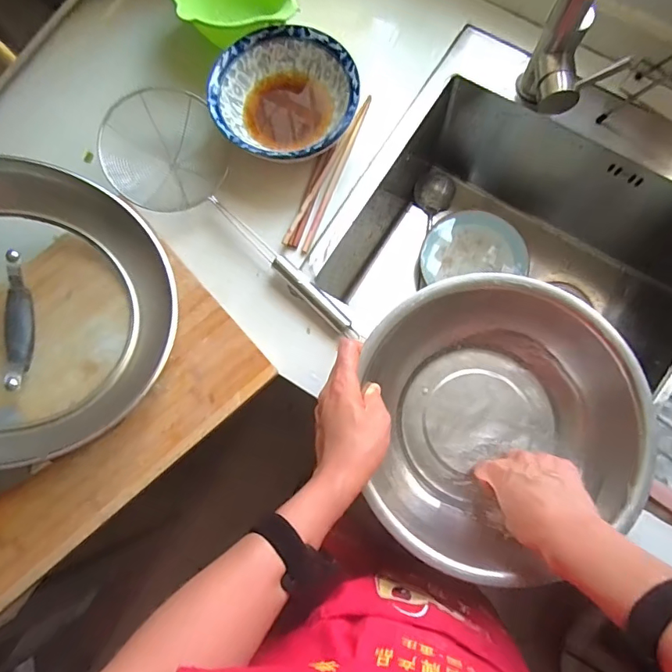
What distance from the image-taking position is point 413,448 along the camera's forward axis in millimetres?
538

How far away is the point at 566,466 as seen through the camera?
1.447 ft

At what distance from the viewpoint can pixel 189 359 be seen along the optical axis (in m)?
0.549

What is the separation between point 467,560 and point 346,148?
50.7 cm

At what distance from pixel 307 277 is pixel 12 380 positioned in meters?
0.333

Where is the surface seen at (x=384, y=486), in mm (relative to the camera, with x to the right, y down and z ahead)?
(53, 165, 525)

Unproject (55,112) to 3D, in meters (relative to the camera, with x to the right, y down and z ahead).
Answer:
(-0.392, -0.314, 0.669)

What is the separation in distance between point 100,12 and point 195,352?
49.4cm

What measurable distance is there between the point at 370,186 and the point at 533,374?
0.304 meters

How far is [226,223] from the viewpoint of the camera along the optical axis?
1.941ft

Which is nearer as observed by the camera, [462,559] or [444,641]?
[444,641]

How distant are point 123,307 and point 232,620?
37.8cm

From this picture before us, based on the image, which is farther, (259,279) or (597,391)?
(259,279)

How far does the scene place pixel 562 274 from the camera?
2.602ft

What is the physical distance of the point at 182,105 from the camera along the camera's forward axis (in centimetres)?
59.9

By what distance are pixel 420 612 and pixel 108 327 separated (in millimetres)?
450

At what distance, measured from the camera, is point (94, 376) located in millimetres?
555

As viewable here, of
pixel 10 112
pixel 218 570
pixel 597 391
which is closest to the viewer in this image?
pixel 218 570

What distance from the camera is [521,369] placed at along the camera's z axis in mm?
546

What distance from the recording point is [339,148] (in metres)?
0.616

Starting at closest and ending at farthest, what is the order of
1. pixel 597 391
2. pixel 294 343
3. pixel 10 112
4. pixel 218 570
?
1. pixel 218 570
2. pixel 597 391
3. pixel 294 343
4. pixel 10 112

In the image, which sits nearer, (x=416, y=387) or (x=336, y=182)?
(x=416, y=387)

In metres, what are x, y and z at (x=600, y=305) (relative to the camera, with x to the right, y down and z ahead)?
(0.427, -0.049, 0.770)
